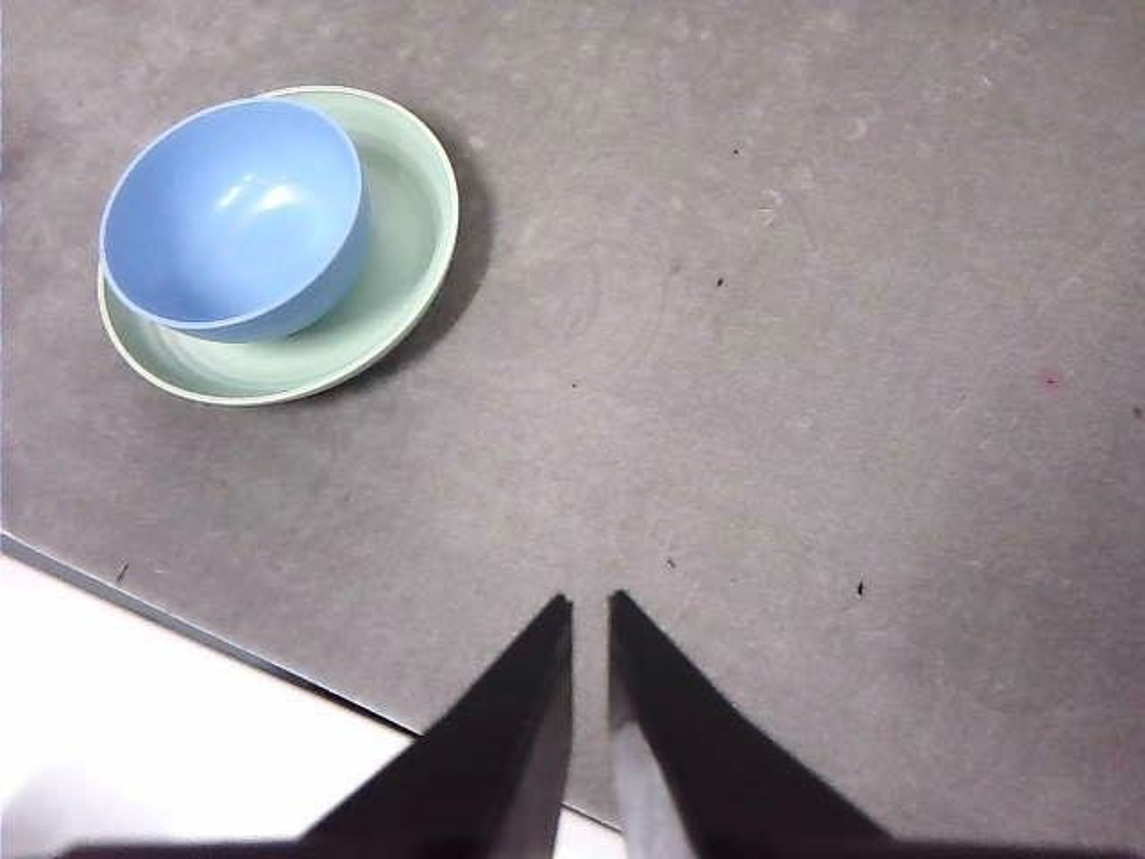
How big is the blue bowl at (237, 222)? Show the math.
True size ≈ 13.4 cm
Opposite edges: (102, 220), (369, 220)
Size in the image = 369 - 102 = 267 px
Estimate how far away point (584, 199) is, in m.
0.448
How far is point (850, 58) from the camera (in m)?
0.465
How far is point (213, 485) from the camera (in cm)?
40.9
